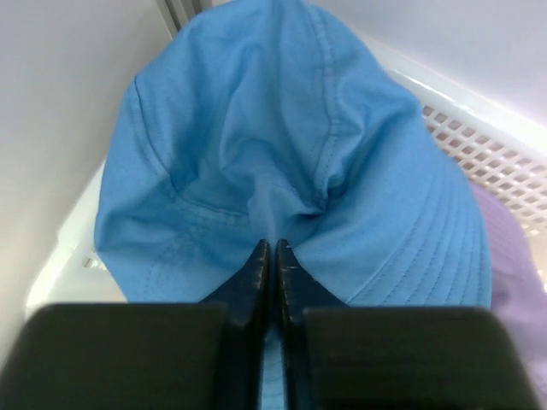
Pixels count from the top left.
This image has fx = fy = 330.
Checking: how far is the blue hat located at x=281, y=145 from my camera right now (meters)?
0.190 m

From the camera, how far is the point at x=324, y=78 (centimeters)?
16.6 cm

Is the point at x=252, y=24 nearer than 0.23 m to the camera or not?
Yes

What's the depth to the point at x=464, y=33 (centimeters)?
18.5 cm

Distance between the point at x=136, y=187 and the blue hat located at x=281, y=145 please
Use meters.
0.083 m

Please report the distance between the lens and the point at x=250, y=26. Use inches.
7.2 in

